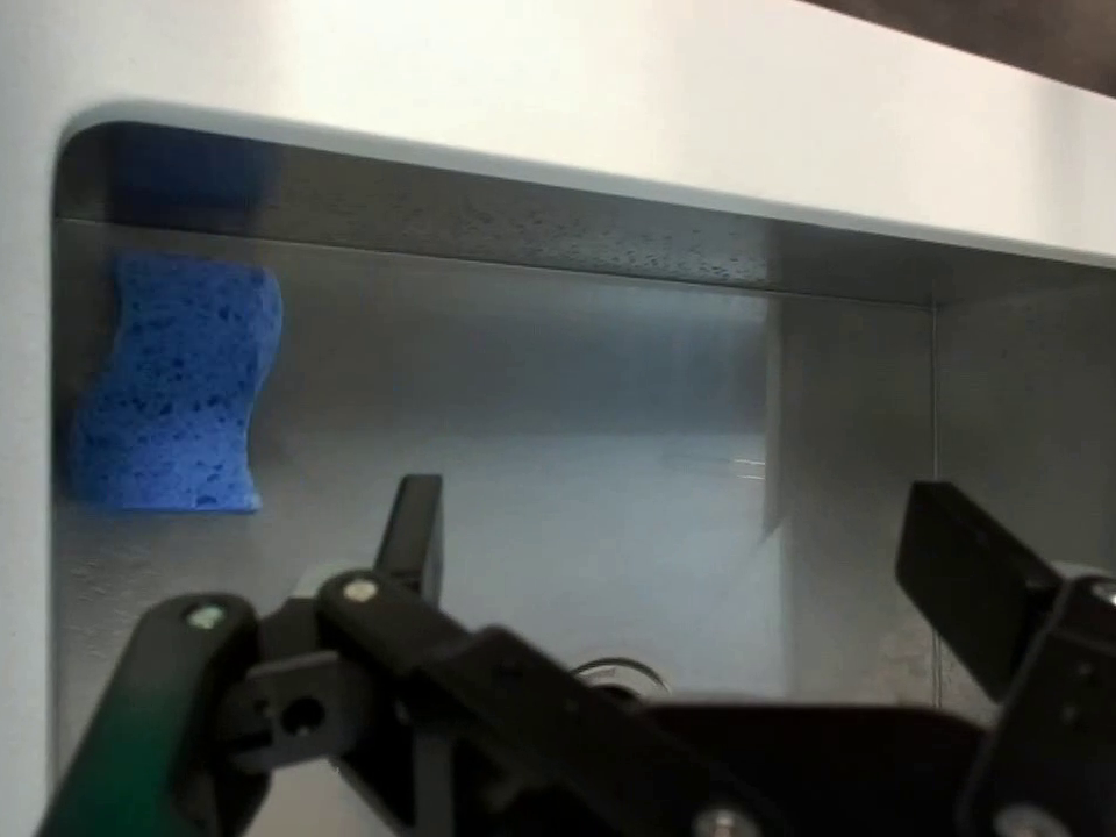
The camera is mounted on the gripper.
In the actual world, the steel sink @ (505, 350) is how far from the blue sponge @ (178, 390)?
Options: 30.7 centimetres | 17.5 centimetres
17.5 centimetres
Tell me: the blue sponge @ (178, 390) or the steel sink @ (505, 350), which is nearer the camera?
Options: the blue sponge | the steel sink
the blue sponge
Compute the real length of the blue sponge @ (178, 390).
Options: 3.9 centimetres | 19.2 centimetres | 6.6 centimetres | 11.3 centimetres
11.3 centimetres
